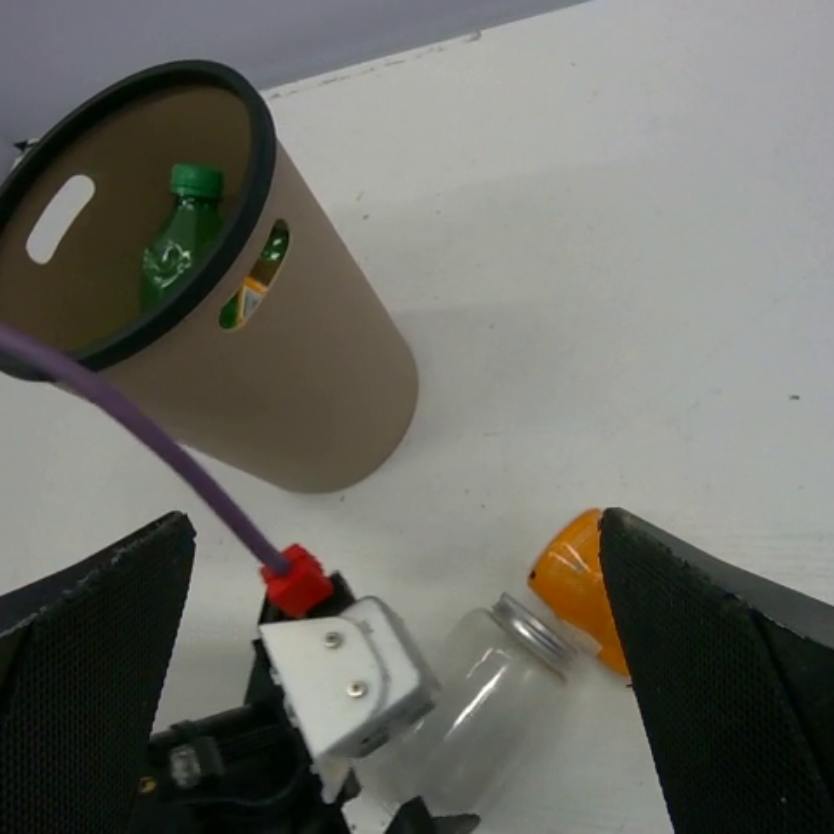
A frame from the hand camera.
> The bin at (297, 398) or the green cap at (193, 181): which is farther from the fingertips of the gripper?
green cap
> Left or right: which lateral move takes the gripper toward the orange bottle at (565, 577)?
right
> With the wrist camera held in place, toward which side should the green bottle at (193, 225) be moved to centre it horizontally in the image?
right
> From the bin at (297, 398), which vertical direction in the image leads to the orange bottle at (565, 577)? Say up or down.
down
